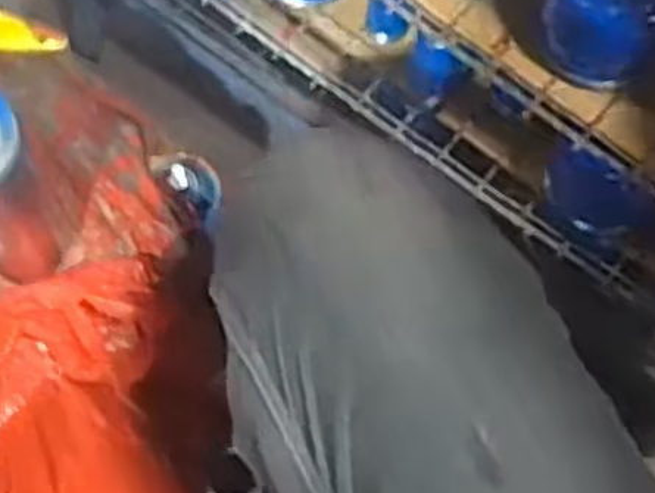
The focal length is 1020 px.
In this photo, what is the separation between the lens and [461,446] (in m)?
0.444

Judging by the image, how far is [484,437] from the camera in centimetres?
44.3

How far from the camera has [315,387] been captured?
466 millimetres

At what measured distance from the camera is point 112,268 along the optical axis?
659 millimetres

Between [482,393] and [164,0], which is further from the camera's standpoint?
[164,0]

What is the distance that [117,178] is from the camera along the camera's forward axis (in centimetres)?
68.0

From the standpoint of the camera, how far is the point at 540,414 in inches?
17.59

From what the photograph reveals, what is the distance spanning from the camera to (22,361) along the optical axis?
25.12 inches

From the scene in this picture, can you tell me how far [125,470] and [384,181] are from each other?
0.316m

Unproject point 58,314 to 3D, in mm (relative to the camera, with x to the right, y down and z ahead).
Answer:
(-170, 43, 636)

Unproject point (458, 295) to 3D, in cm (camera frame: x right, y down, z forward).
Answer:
(5.6, 2.1, 44.7)

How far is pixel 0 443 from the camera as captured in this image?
2.111 ft

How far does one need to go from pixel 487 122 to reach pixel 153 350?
0.294 m

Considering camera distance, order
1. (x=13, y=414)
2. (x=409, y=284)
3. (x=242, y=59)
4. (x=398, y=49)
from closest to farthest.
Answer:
(x=409, y=284)
(x=13, y=414)
(x=398, y=49)
(x=242, y=59)

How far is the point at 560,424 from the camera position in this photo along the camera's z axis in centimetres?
44.9

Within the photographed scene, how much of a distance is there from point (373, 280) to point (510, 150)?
1.085 feet

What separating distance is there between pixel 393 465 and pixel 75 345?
26.6 cm

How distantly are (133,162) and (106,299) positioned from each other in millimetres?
100

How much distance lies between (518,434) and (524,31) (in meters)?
0.299

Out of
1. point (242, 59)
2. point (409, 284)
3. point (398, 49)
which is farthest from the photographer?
point (242, 59)

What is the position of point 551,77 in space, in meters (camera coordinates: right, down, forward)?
(0.136, -0.104, 0.639)

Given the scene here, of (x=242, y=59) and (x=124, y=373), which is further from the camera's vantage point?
(x=242, y=59)
